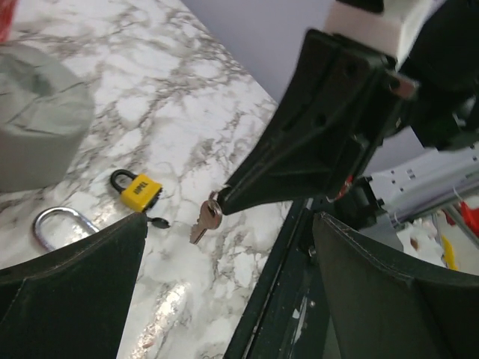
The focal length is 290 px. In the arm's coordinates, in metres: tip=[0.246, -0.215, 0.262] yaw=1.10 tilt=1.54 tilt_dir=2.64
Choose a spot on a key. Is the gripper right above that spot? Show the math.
Key: at (210, 217)
Going straight down, the gripper lands at: (100, 316)
Offset right in the image ≈ 0.006 m
Offset up in the image ≈ 0.019 m
Image right, in the arm's axes = (cos(yaw), sin(yaw)) = (cos(1.10), sin(1.10)) = (0.454, 0.891)
Image up, in the arm's axes = (-sin(yaw), cos(yaw)) = (-0.891, 0.454)
Move = offset right × image right + offset up × image up = 0.006 × (0.454, 0.891) + 0.019 × (-0.891, 0.454) = (-0.014, 0.014) m
Target = tip + move = (0.246, -0.215) + (-0.014, 0.014) = (0.232, -0.201) m
Distance to move = √((-0.014)² + 0.014²) = 0.01980 m
Lined up (within 0.02 m)? 0.01980 < 0.02, so yes
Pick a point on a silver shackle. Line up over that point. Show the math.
Silver shackle: at (85, 224)
Going straight down, the gripper lands at: (100, 316)
Offset right in the image ≈ -0.045 m
Offset up in the image ≈ 0.094 m
Image right, in the arm's axes = (cos(yaw), sin(yaw)) = (cos(1.10), sin(1.10)) = (0.454, 0.891)
Image up, in the arm's axes = (-sin(yaw), cos(yaw)) = (-0.891, 0.454)
Move = offset right × image right + offset up × image up = -0.045 × (0.454, 0.891) + 0.094 × (-0.891, 0.454) = (-0.104, 0.003) m
Target = tip + move = (0.246, -0.215) + (-0.104, 0.003) = (0.142, -0.212) m
Distance to move = √((-0.104)² + 0.003²) = 0.104 m
Already lined up (within 0.02 m)? 0.104 ≥ 0.02, so no
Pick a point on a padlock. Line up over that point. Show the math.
Padlock: at (140, 196)
Going straight down, the gripper lands at: (100, 316)
Offset right in the image ≈ 0.003 m
Offset up in the image ≈ 0.140 m
Image right, in the arm's axes = (cos(yaw), sin(yaw)) = (cos(1.10), sin(1.10)) = (0.454, 0.891)
Image up, in the arm's axes = (-sin(yaw), cos(yaw)) = (-0.891, 0.454)
Move = offset right × image right + offset up × image up = 0.003 × (0.454, 0.891) + 0.140 × (-0.891, 0.454) = (-0.123, 0.066) m
Target = tip + move = (0.246, -0.215) + (-0.123, 0.066) = (0.123, -0.149) m
Distance to move = √((-0.123)² + 0.066²) = 0.140 m
Already lined up (within 0.02 m)? 0.140 ≥ 0.02, so no
